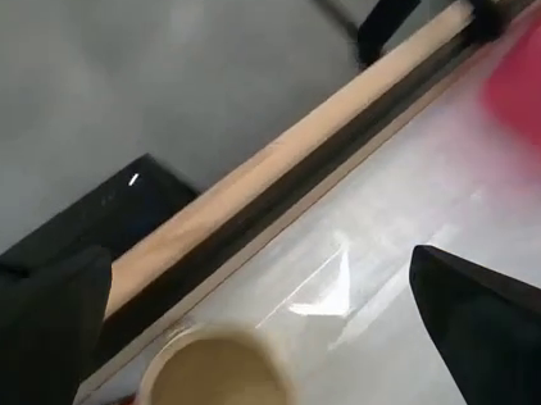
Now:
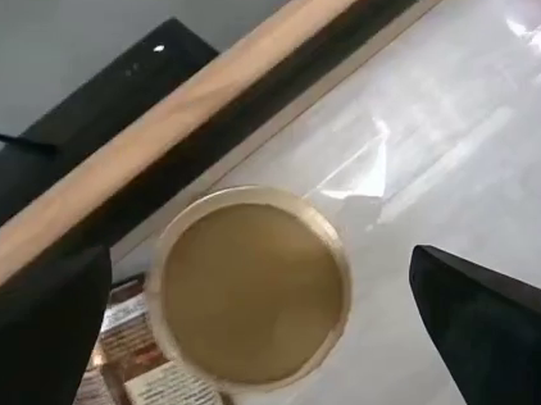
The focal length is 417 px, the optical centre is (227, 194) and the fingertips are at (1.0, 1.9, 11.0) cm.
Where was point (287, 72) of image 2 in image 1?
[252, 213]
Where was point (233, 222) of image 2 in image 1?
[202, 358]
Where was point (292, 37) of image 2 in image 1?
[254, 187]
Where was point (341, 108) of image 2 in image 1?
[299, 239]
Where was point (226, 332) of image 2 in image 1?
out of view
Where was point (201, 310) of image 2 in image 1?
out of view
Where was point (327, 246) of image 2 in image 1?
[281, 380]
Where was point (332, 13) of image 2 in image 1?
[285, 167]
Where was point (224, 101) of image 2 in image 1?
[197, 241]
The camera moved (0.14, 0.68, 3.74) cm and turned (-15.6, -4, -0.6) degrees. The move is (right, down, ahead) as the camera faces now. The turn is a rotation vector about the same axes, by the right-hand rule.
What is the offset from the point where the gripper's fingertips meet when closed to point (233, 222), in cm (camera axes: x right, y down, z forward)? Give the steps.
In image 1: (202, 358)
Lens distortion: small, but the shift is too small to rely on once the turn is undone
Depth by eye ≈ 11.8 cm
Right of the camera = (x − centre x) × depth / focal length = (233 − 227) × 11.8 / 417 = 0.2 cm
Down from the camera = (y − centre y) × depth / focal length = (222 − 194) × 11.8 / 417 = 0.8 cm
Offset = (right, down, depth) − fingertips = (0.2, 0.8, 11.8) − (1.0, 1.9, 11.0) = (-0.8, -1.1, 0.8) cm
Is that point where the fingertips would close? maybe
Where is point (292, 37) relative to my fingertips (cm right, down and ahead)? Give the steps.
In image 1: (254, 187)
Lens distortion: small
Without the rotation = (254, 187) rotated by (15.6, 4, 0.6) degrees = (286, 70)
Disparity in y = 70 − 37 = 33 px
Pixels from centre = 70 − 194 = -124 px
Depth = (focal length × move down − pixels from centre × move ahead) / disparity = (417 × 0.68 − (-124) × 3.74) / 33 = (283.56 − (-463.76)) / 33 = 747.32 / 33 = 22.6 cm
Right of the camera = (x − centre x) × depth / focal length = (292 − 227) × 22.6 / 417 = 3.5 cm
Down from the camera = (y − centre y) × depth / focal length = (37 − 194) × 22.6 / 417 = -8.5 cm
Offset = (right, down, depth) − fingertips = (3.5, -8.5, 22.6) − (1.0, 1.9, 11.0) = (2.5, -10.4, 11.6) cm
Is that point where the fingertips would close? no
